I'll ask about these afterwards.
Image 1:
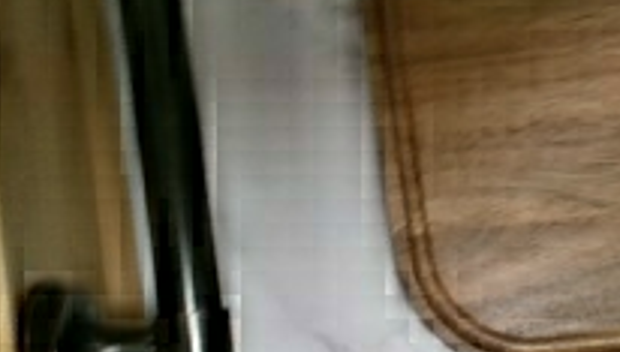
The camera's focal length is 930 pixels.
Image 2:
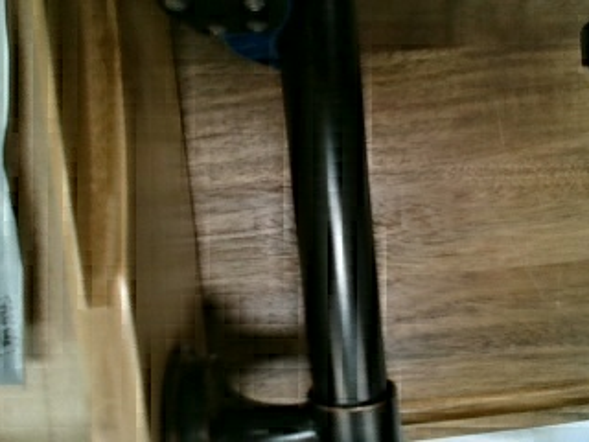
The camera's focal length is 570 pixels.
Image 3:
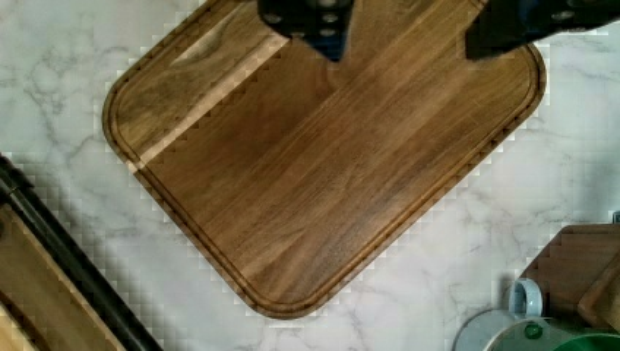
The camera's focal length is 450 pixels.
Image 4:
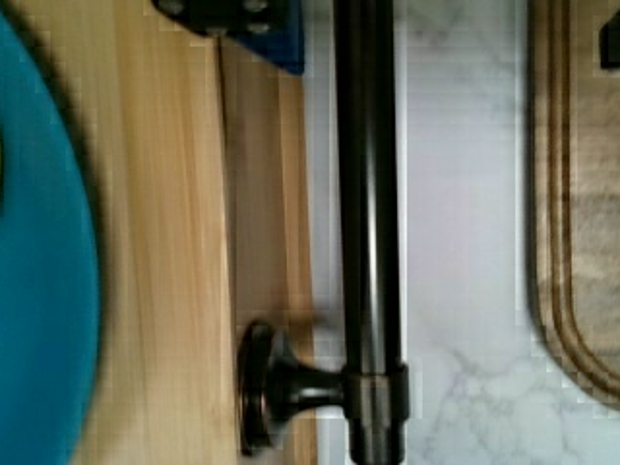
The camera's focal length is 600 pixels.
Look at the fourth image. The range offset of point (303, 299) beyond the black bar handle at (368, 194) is nine centimetres.
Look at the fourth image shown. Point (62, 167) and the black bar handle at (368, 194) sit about ten centimetres from each other.
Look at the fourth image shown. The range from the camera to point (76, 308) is seventeen centimetres.
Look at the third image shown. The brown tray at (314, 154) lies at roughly forty-five centimetres from the camera.
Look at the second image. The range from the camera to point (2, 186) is twenty-one centimetres.
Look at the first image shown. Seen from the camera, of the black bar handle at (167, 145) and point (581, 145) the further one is point (581, 145).
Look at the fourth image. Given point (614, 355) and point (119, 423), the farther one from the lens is point (614, 355).
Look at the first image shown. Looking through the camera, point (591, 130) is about thirty-eight centimetres away.
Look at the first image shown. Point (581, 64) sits thirty-eight centimetres from the camera.
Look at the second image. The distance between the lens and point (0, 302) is twenty-two centimetres.
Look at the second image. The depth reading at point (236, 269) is twenty-two centimetres.
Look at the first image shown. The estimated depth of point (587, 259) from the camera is thirty-seven centimetres.
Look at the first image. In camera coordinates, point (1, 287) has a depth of twenty-eight centimetres.
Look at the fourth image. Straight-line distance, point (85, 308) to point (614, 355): twenty-three centimetres.
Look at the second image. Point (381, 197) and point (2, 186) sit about fourteen centimetres from each other.
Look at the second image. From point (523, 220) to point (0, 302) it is twenty centimetres.
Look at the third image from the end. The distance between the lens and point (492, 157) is twenty-two centimetres.
